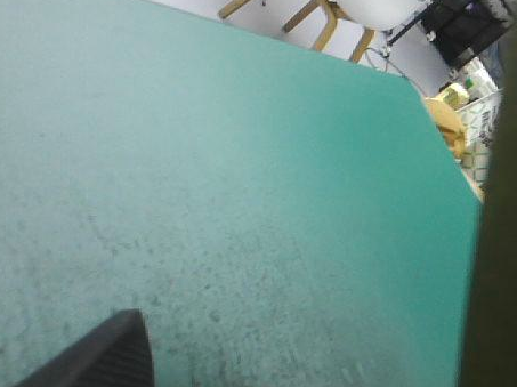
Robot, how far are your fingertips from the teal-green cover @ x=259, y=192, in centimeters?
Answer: 44.4 centimeters
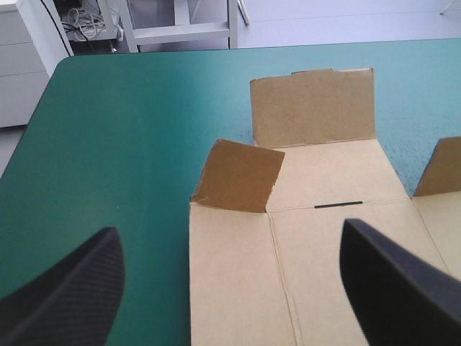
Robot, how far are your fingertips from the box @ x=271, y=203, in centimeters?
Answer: 32.9 centimeters
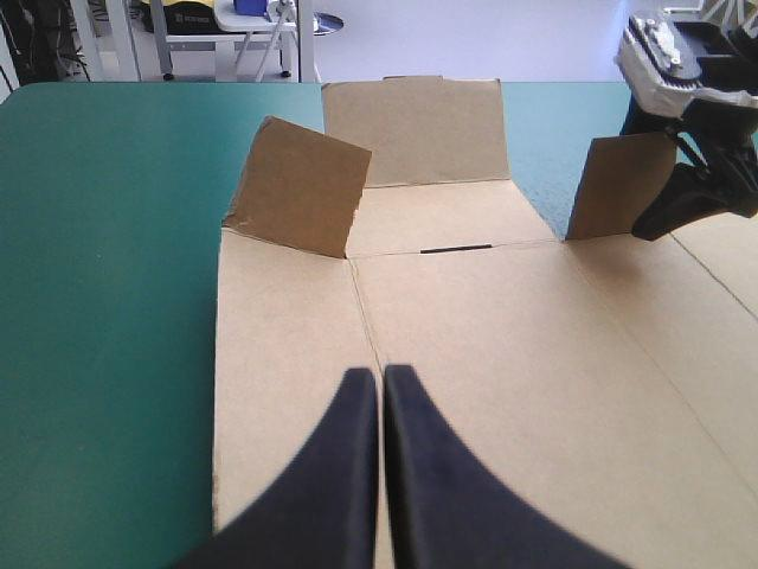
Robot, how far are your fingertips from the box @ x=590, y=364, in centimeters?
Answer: 29.7 centimeters
